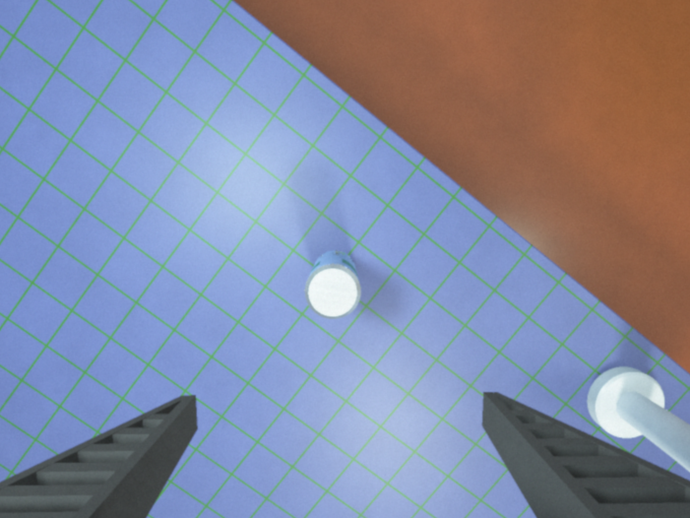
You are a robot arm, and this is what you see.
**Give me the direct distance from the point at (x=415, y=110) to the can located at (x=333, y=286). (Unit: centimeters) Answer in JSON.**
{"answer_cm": 86.7}

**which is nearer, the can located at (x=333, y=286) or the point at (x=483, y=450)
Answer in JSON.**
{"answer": "can located at (x=333, y=286)"}

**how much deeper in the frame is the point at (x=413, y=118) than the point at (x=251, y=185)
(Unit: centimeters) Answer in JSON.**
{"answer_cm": 60.4}

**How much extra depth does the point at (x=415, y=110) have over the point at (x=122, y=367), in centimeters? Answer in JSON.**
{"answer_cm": 57.5}

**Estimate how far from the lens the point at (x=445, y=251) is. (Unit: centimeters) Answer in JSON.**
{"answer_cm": 50.2}

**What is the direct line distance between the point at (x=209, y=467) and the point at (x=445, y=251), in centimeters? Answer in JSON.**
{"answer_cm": 42.5}

